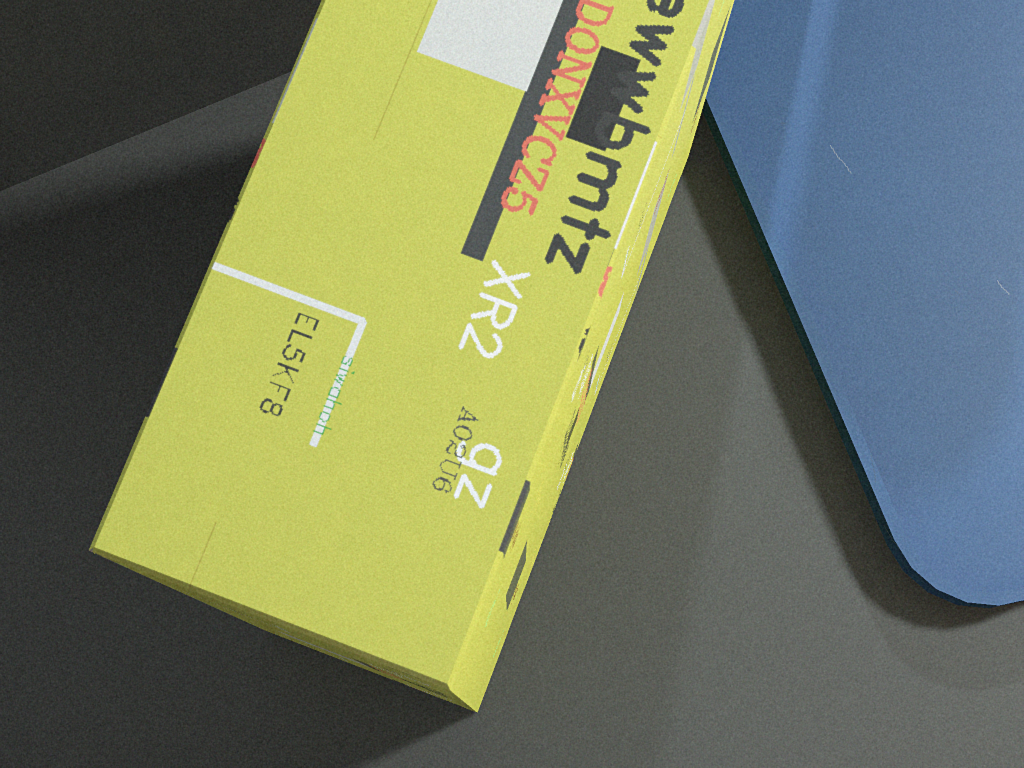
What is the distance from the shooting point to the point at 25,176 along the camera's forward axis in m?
0.525

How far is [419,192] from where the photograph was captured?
0.306 meters

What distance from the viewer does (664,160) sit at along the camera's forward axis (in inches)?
14.07

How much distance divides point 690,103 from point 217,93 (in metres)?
0.187

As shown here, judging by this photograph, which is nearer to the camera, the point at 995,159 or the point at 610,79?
the point at 610,79

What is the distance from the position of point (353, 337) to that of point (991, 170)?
0.914 ft

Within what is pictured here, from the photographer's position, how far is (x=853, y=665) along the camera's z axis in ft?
1.649

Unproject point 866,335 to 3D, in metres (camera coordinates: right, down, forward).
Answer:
(0.097, -0.013, 0.516)

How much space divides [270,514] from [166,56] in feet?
0.741

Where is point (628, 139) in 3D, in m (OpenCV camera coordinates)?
(0.019, -0.040, 0.308)

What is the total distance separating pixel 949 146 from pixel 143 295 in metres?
0.227

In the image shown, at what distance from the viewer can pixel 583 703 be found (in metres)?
0.501

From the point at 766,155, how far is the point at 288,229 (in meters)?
0.249

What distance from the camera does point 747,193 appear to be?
51.6cm

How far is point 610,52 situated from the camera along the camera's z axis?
0.310m

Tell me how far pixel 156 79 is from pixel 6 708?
171mm

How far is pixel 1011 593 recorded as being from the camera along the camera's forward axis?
0.495m

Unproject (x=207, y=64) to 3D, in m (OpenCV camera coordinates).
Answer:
(-0.081, -0.085, 0.505)

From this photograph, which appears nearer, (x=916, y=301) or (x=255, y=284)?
(x=255, y=284)

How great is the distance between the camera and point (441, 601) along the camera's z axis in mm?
294

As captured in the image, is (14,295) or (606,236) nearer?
(606,236)
